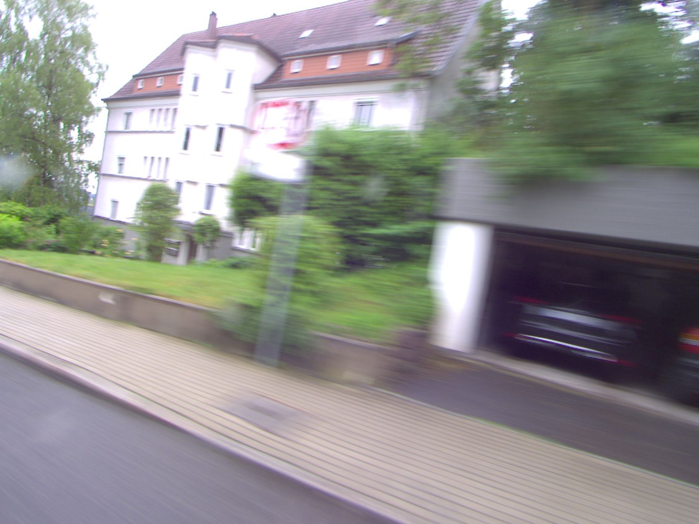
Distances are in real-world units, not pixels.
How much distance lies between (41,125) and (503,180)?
100 feet

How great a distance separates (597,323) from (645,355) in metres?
4.62

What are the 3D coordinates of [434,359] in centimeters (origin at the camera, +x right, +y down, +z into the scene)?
(122, 136, 629)

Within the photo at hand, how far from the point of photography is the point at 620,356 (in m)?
6.46

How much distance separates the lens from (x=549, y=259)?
11172 mm

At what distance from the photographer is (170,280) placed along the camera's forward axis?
799cm

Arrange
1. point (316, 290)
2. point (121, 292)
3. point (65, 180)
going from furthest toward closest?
point (65, 180) > point (121, 292) > point (316, 290)

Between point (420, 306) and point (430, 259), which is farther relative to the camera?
point (430, 259)

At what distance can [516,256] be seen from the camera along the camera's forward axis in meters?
9.19

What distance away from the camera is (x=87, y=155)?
3282 centimetres

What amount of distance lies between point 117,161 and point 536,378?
30886 mm

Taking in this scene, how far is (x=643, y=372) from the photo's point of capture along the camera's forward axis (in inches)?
339

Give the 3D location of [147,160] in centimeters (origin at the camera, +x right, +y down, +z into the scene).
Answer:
(-1317, -632, 2756)

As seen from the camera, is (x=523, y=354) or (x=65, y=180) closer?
(x=523, y=354)

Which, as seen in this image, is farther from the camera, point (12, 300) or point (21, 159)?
point (21, 159)

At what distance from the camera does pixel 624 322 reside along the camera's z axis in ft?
21.3

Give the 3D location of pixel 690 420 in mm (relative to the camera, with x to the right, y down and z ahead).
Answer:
(4111, 1844, 5392)

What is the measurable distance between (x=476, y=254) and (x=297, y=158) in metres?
2.99

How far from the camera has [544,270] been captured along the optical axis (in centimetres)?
1142

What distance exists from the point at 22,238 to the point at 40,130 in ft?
59.0

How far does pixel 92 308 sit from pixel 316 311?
433cm

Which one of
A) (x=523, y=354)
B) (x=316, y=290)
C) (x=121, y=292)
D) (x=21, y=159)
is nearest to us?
(x=316, y=290)

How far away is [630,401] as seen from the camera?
19.0 feet
